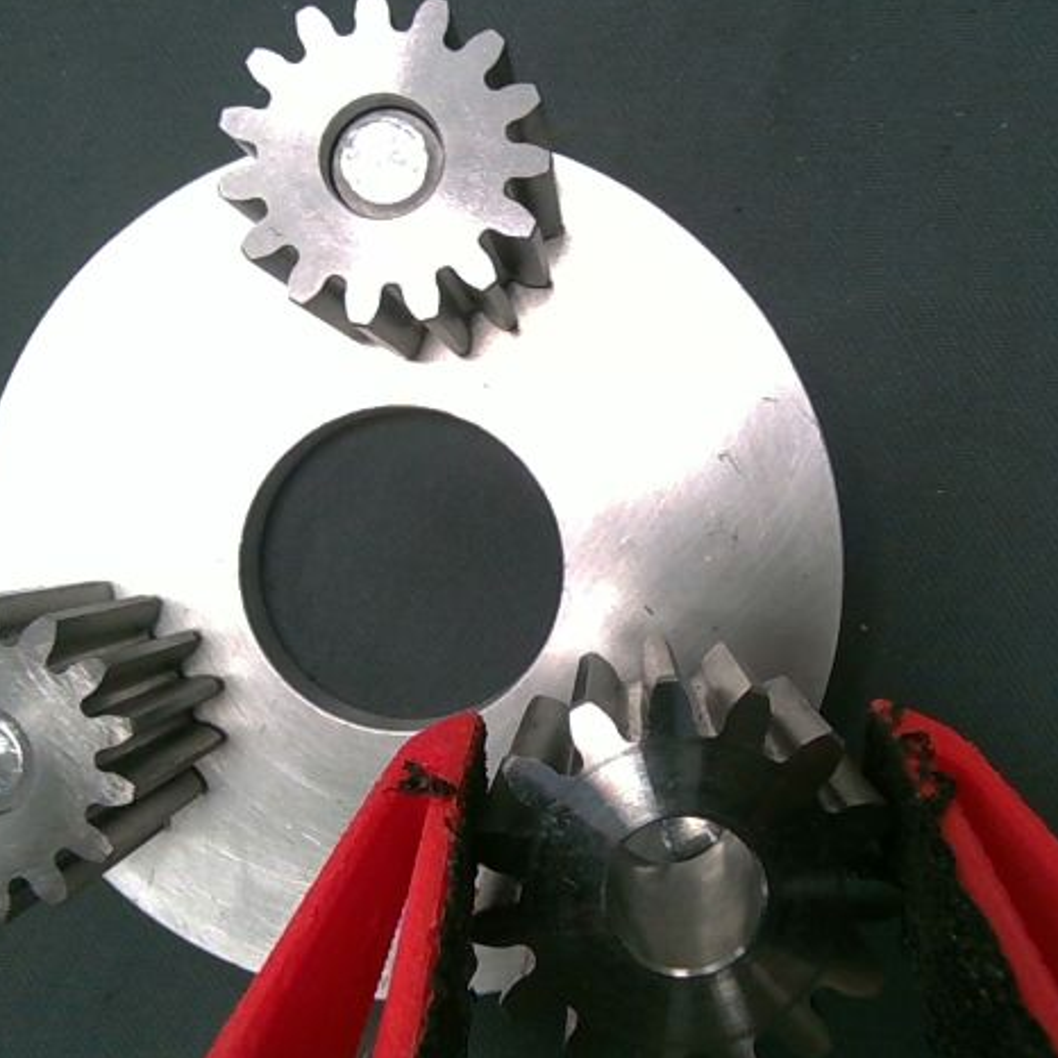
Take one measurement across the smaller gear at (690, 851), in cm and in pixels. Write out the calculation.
True size ≈ 3.8 cm
Edges: (482, 846), (872, 856)
Size in pixels = sqrt((872 - 482)^2 + (856 - 846)^2) = 390 px
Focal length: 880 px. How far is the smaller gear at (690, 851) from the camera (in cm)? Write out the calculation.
Distance from the camera = focal length * true size / size in pixels = 880 * 3.8 / 390 = 8.6 cm
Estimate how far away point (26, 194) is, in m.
0.143
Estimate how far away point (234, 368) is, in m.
0.136
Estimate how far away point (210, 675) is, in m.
0.137
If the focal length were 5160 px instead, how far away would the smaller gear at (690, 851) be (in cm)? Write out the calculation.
Distance from the camera = focal length * true size / size in pixels = 5160 * 3.8 / 390 = 50.3 cm
